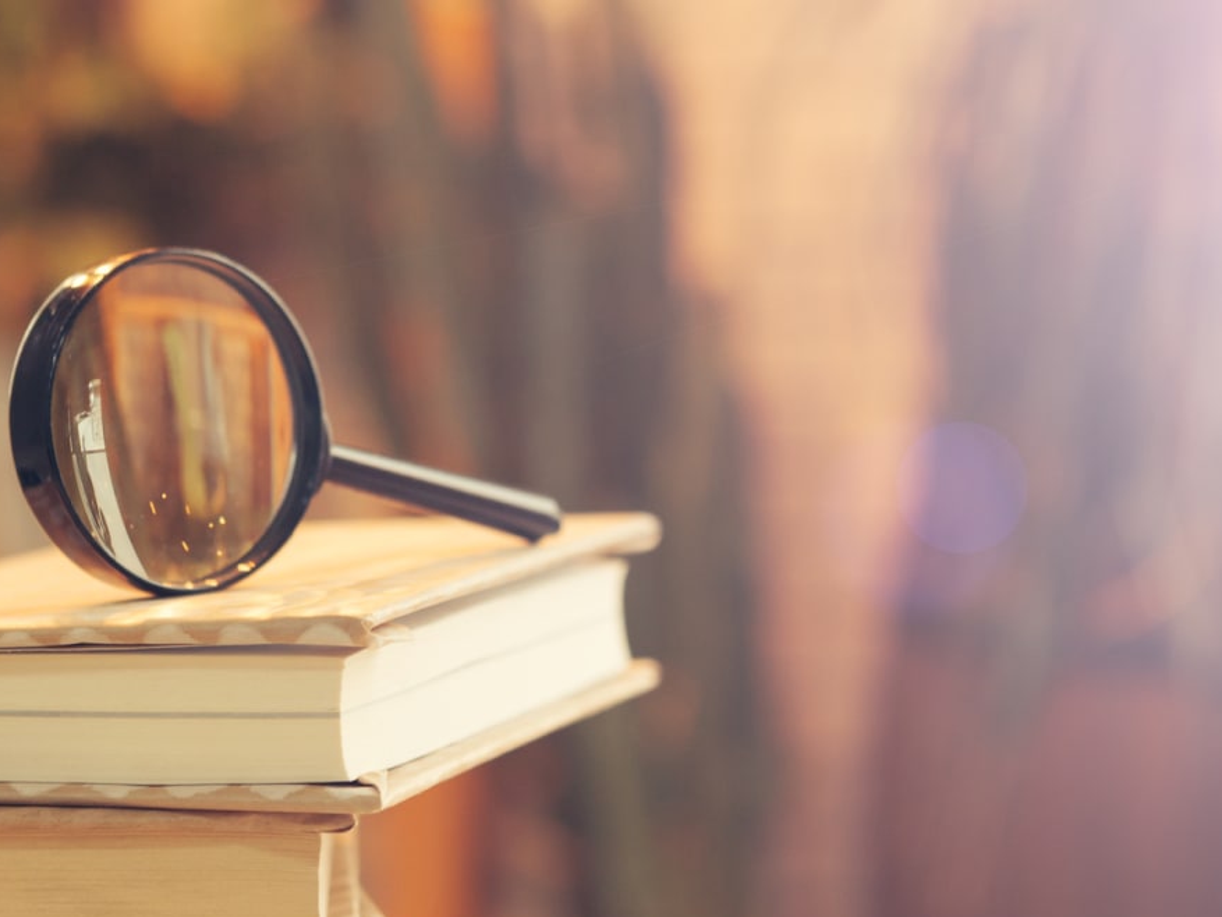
Estimate the camera's range to the magnifying glass metal rim. (in centimeters) -> About 57.3 centimetres.
Could you estimate how far the magnifying glass is from the camera? (in centimeters) -> About 61.0 centimetres.
How much distance separates the camera from the hardcover book near (x=170, y=673)? (in centimeters) -> About 53.9 centimetres.
For this image, is the spot at pixel (x=70, y=900) less than 100 centimetres away from the camera? Answer yes or no. -> Yes.
How far does the camera sit from the spot at pixel (x=155, y=541)? (in centimeters) -> About 58.9 centimetres.
From this vantage point, how far off is the spot at pixel (x=247, y=464)? (in centimeters) -> About 61.5 centimetres.
